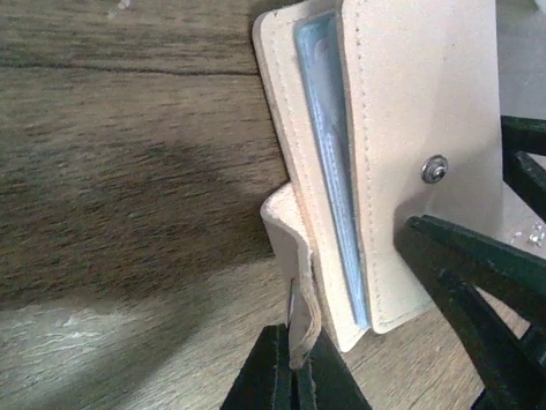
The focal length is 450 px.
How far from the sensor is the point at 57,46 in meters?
0.076

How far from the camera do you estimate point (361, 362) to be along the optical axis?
15.8 centimetres

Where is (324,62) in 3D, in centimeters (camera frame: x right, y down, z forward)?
(1.3, -3.4, 10.7)

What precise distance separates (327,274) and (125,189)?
0.206 ft

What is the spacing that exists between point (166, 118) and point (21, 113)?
2.7 centimetres

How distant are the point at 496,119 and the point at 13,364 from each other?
0.140 metres

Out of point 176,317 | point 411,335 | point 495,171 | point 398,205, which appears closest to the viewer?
point 176,317

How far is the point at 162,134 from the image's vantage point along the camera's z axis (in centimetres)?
9.2

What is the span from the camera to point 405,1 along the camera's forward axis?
0.105 m

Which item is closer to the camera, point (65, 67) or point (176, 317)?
point (65, 67)

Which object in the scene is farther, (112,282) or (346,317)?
(346,317)

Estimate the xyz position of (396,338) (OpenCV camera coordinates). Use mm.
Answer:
(48, 52, 175)

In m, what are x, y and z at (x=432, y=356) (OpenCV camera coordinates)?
(0.071, 0.068, 0.202)

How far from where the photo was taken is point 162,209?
9.4 cm

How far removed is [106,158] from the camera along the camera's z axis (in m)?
0.085

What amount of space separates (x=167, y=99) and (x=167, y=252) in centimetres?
3.2

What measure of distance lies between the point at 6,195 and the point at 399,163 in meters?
0.091

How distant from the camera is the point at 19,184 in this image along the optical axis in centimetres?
7.5

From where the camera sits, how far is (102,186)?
0.278 ft

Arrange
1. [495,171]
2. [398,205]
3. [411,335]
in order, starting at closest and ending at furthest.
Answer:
1. [398,205]
2. [495,171]
3. [411,335]

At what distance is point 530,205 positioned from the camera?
0.164m

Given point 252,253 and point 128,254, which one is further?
point 252,253
